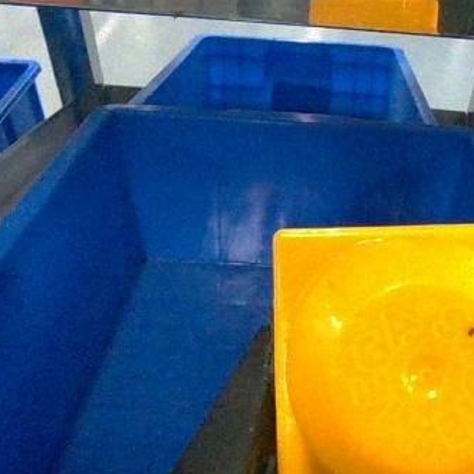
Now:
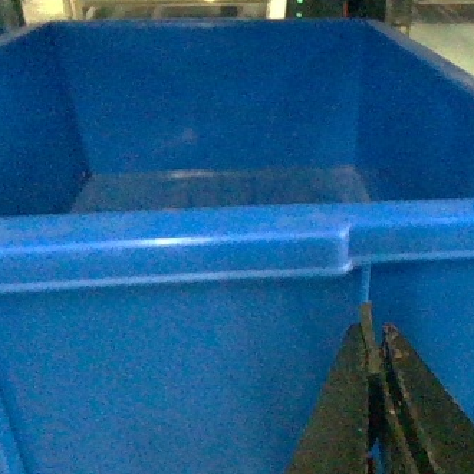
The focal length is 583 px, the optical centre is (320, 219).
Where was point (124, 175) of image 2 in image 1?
[181, 261]
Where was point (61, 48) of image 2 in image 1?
[122, 133]
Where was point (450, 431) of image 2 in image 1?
on the gripper
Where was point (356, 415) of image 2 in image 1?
on the gripper
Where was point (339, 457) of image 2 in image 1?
on the gripper
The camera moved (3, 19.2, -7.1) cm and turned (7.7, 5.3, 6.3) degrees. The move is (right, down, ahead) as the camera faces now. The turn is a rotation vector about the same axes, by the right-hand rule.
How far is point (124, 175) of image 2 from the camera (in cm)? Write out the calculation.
Same point in image 1: (181, 261)
Lens distortion: small
Corrected for the turn = (181, 261) rotated by (-7.7, -5.3, -6.3) degrees = (129, 362)
Disparity in y = 362 - 175 = 187 px
Pixels from centre = 362 - 219 = 143 px
Depth = (focal length · move down - pixels from centre · move ahead) / disparity = (583 · 19.2 - 143 · (-7.1)) / 187 = (11193.6 - (-1015.3)) / 187 = 12208.9 / 187 = 65.3 cm
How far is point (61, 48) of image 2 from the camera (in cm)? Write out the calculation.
Same point in image 1: (122, 133)
Lens distortion: small
Corrected for the turn = (122, 133) rotated by (-7.7, -5.3, -6.3) degrees = (57, 236)
Disparity in y = 236 - 48 = 188 px
Pixels from centre = 236 - 219 = 17 px
Depth = (focal length · move down - pixels from centre · move ahead) / disparity = (583 · 19.2 - 17 · (-7.1)) / 188 = (11193.6 - (-120.7)) / 188 = 11314.3 / 188 = 60.2 cm
